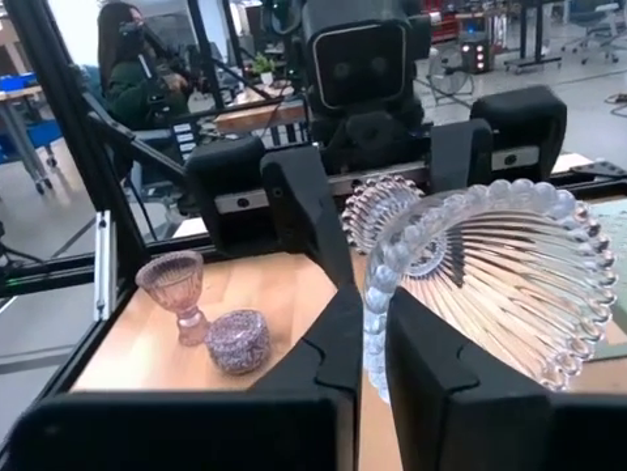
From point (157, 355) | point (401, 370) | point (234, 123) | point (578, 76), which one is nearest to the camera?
point (401, 370)

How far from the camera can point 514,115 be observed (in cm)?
20.2

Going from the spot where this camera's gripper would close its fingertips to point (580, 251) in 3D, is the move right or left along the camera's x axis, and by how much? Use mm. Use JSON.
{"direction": "right", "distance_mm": 65}

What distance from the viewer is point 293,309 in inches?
19.62

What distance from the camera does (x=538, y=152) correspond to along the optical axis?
214 millimetres

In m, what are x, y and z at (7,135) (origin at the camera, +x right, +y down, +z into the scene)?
(-2.672, -0.874, 3.800)

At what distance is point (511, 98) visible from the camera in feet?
0.69

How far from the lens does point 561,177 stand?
0.64m

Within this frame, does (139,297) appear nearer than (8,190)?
Yes

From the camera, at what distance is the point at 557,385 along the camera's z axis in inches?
4.97

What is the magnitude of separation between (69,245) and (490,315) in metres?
3.34

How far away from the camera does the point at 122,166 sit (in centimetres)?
59.9

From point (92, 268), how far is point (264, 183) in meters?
0.55

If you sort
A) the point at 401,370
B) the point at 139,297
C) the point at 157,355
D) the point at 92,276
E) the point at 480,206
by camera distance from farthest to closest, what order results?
the point at 92,276 → the point at 139,297 → the point at 157,355 → the point at 480,206 → the point at 401,370

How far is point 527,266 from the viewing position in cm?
13.6

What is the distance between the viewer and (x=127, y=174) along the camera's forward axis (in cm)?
60.3

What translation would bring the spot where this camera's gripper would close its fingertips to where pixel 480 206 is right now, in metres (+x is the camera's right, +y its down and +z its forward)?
(0.030, -0.026, 0.005)

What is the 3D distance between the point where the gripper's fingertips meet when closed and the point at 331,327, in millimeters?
32

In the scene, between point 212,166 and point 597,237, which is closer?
point 597,237

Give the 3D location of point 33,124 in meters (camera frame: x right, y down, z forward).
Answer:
(-2.503, -0.989, 3.881)

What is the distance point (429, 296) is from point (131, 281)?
1.832ft

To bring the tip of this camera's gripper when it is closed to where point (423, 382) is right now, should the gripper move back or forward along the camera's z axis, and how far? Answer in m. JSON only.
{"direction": "back", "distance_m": 0.041}

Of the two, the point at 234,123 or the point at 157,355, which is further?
the point at 234,123

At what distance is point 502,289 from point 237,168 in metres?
0.14

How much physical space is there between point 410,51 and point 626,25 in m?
6.43

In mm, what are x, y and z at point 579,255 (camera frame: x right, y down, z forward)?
(82, 6, 125)

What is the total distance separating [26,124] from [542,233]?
465.0 cm
